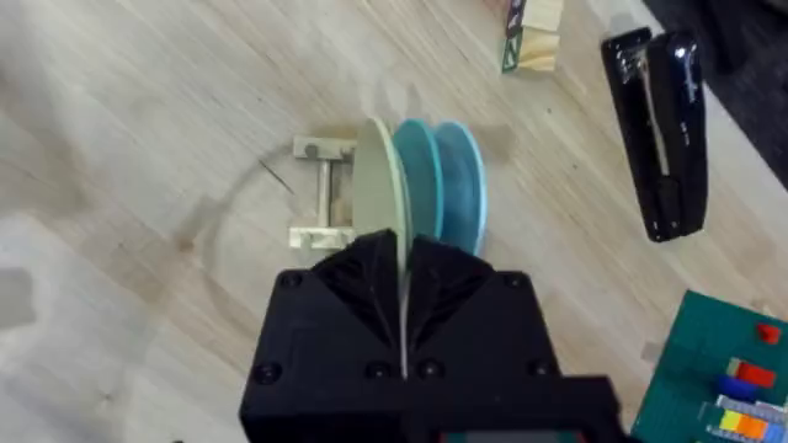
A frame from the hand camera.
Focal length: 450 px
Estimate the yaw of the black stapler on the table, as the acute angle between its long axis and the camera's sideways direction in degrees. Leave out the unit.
73
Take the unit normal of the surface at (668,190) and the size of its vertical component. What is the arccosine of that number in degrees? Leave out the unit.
82
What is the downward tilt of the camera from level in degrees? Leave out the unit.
77
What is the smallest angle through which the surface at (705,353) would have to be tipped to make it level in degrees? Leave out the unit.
3
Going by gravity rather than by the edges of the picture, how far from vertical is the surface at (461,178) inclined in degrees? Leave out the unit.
29
